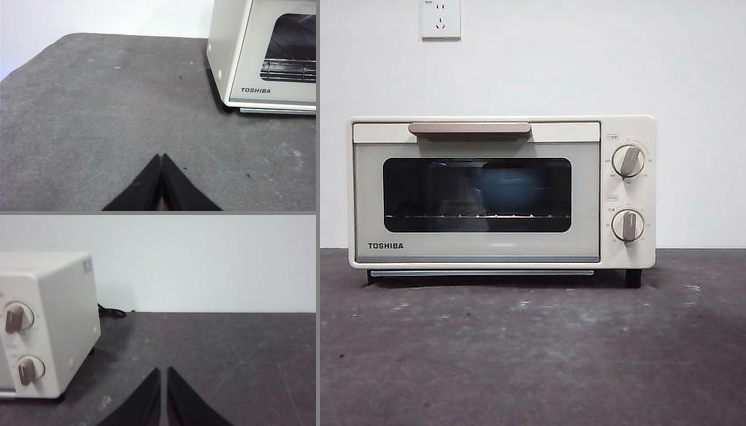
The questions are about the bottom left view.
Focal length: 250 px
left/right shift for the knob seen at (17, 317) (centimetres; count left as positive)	17.0
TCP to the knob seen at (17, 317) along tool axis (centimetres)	16.6
